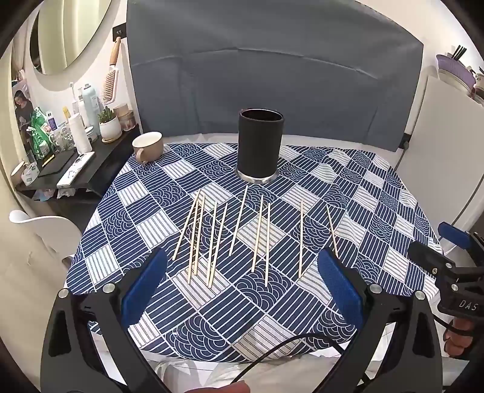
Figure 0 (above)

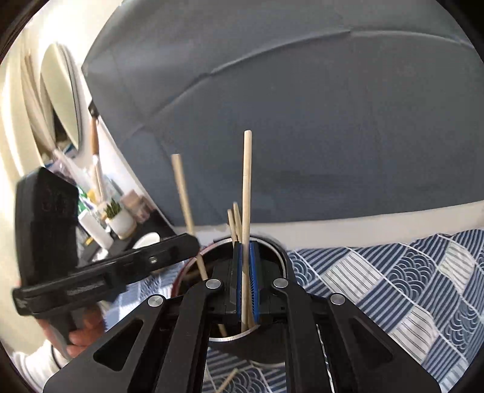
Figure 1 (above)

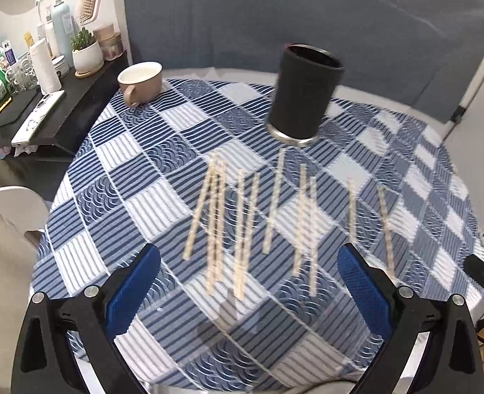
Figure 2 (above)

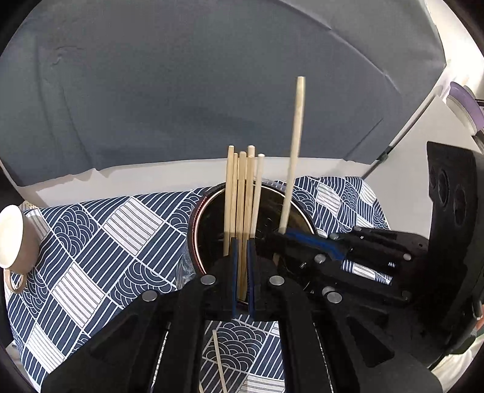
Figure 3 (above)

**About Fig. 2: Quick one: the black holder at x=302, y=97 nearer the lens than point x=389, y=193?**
Yes.

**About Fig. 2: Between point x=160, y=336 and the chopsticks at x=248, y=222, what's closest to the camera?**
Point x=160, y=336.

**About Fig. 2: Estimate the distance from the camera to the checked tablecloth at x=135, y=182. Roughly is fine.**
About 320 millimeters.

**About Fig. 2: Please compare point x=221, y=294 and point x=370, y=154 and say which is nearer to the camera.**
Point x=221, y=294.

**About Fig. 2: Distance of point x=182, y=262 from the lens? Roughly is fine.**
About 268 millimeters.

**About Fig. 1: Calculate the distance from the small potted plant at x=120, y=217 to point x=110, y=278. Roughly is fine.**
About 493 millimeters.

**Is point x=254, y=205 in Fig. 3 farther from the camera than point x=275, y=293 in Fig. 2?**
No.

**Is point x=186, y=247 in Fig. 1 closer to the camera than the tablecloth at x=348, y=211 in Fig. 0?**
Yes.

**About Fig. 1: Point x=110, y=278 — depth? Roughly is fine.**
About 82 millimeters.

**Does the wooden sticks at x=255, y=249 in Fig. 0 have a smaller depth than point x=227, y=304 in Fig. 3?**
No.

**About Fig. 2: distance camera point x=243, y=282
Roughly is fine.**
About 263 millimeters.

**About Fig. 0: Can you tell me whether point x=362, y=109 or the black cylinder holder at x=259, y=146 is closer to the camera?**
The black cylinder holder at x=259, y=146.

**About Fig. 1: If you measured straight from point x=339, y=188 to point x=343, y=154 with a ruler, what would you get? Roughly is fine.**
About 64 millimeters.

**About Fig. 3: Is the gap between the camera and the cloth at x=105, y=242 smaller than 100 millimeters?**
No.

